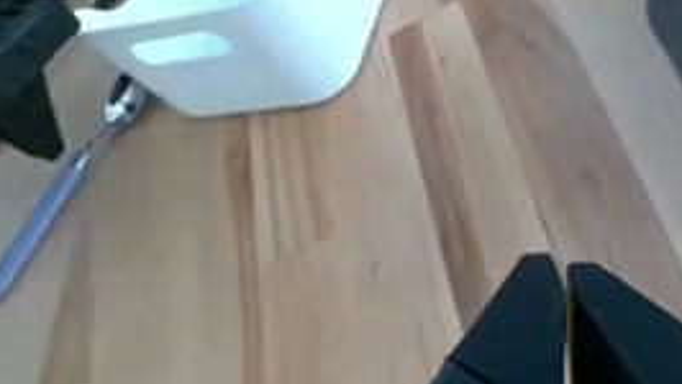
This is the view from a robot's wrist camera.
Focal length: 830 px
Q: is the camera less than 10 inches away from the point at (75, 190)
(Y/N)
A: N
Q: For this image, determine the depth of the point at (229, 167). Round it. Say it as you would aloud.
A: eighteen inches
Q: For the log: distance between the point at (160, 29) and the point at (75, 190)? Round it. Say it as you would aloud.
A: six inches
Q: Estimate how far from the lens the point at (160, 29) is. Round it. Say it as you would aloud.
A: sixteen inches
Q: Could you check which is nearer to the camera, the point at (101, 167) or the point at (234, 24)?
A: the point at (234, 24)
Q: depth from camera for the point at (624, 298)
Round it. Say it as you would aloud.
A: three inches
